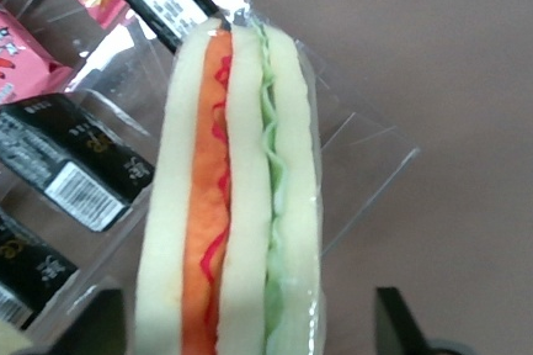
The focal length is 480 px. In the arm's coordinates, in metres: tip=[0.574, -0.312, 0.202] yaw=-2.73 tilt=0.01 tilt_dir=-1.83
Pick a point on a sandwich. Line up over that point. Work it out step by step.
Sandwich: pixel (230, 314)
Going straight down, the gripper lands at: (253, 296)
Gap right in the image ~ -0.004 m
Gap up in the image ~ 0.008 m, after correcting for the viewing angle (in raw pixels, the point is below the landing spot)
Image right, in the arm's axes = (cos(yaw), sin(yaw)) = (cos(-2.73), sin(-2.73)) = (-0.916, -0.400)
Image up, in the arm's axes = (-sin(yaw), cos(yaw)) = (0.400, -0.916)
Move = gap right * image right + gap up * image up = -0.004 * (-0.916, -0.400) + 0.008 * (0.400, -0.916) = (0.007, -0.006) m
New position = tip + move = (0.574, -0.312) + (0.007, -0.006) = (0.581, -0.318) m
Length of the move = sqrt(0.007**2 + (-0.006)**2) = 0.009 m
Already lined up (within 0.02 m)? 0.009 < 0.02, so yes
